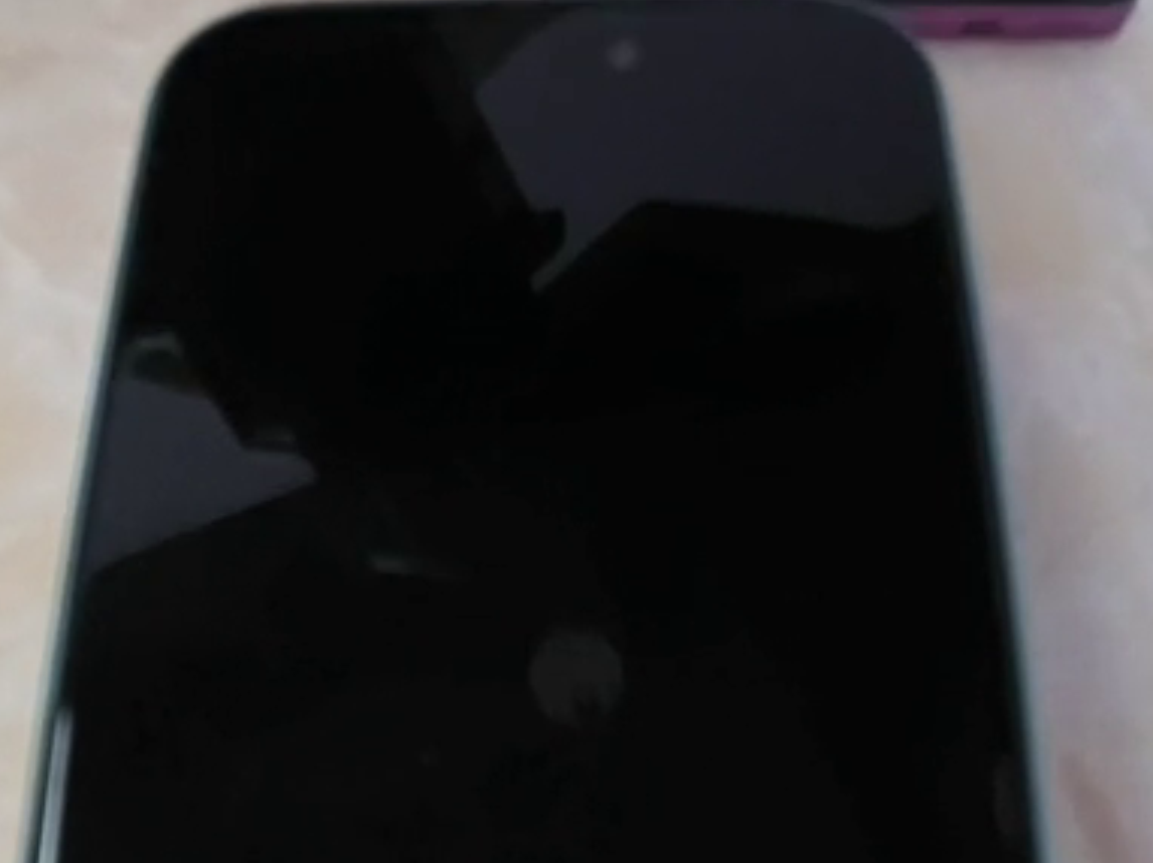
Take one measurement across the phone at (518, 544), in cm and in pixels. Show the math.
True size ≈ 6.9 cm
Edges: (76, 544), (1000, 544)
Apparent size = 1000 - 76 = 924 px
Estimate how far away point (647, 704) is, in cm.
10.4
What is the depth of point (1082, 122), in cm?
25.9
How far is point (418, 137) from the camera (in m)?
0.13
